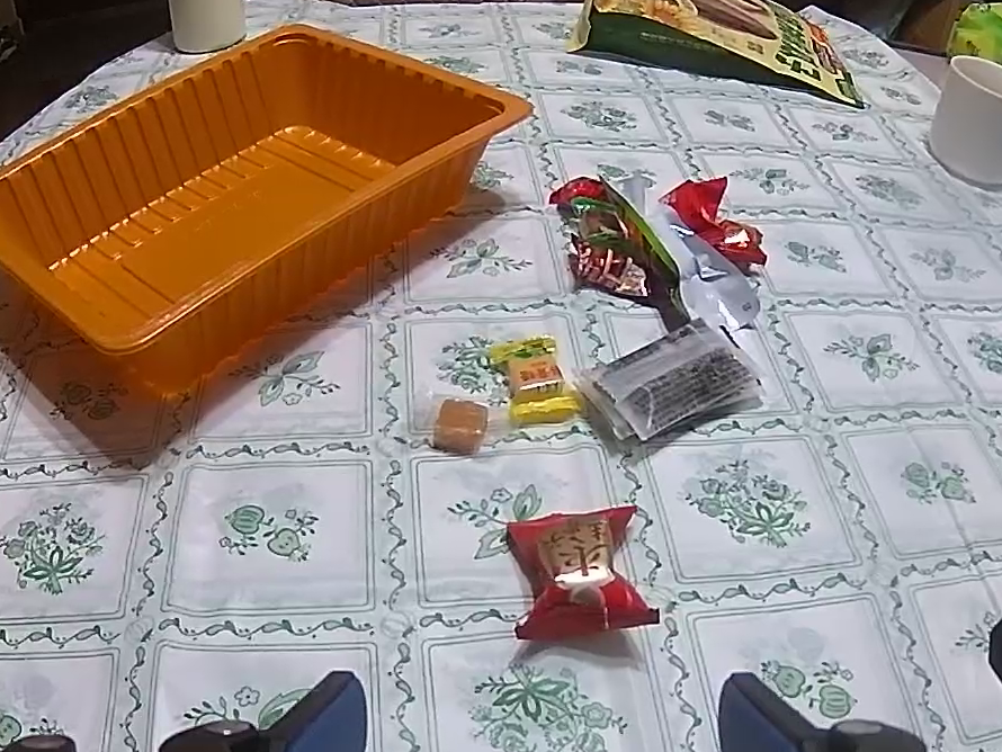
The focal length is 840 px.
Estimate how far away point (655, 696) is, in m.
0.297
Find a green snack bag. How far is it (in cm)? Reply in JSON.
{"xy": [724, 32], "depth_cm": 62.7}
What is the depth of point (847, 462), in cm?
37.7
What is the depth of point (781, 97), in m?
0.625
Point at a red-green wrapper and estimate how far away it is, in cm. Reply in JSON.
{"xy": [617, 240], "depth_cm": 44.2}
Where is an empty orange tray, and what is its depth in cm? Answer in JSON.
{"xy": [229, 212], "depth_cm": 46.2}
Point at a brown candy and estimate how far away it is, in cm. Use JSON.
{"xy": [459, 426], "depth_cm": 35.7}
